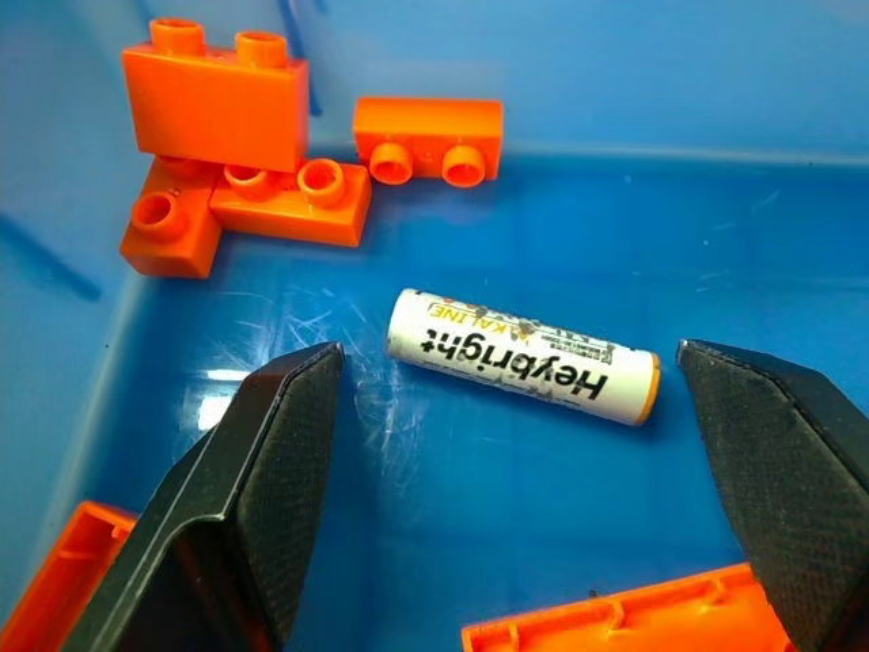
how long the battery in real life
4.9 centimetres.
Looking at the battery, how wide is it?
1.3 centimetres.
